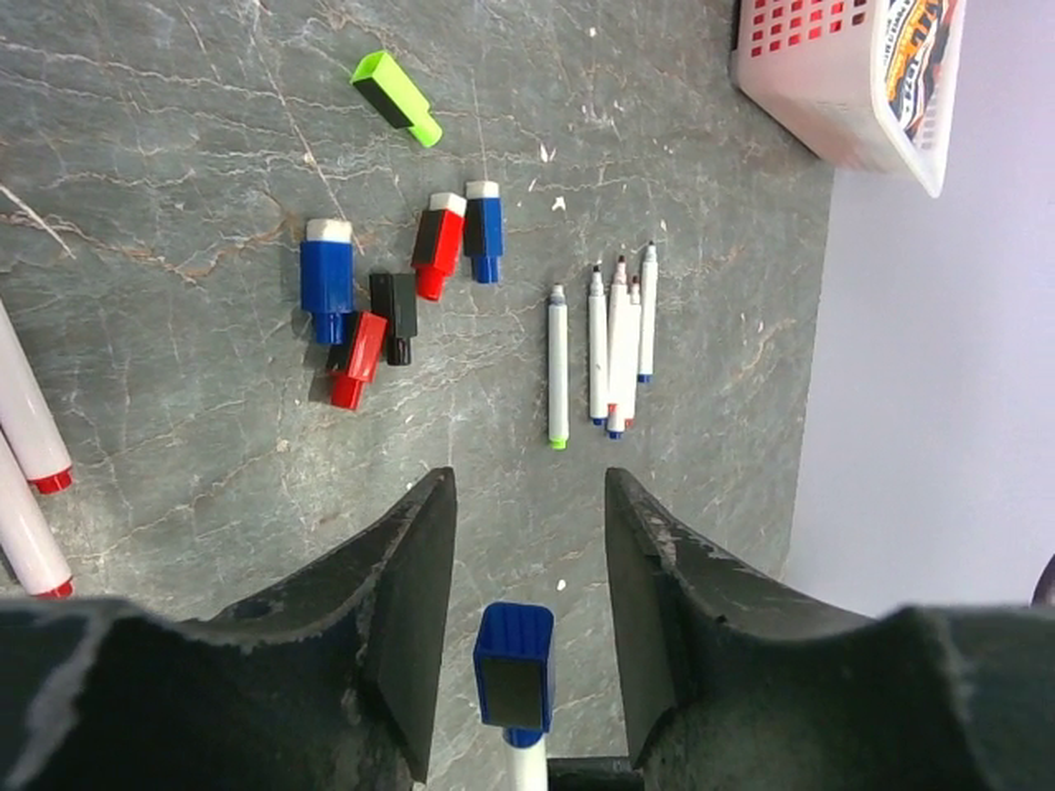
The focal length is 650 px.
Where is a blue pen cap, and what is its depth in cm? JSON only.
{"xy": [515, 641], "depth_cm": 11.1}
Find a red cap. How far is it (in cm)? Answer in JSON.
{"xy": [56, 482], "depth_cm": 15.5}
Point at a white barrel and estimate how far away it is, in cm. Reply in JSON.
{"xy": [27, 421], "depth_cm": 14.9}
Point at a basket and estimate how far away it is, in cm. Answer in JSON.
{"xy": [829, 66], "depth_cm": 39.9}
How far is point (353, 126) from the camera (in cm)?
21.9
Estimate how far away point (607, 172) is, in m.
0.346
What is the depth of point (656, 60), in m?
0.374
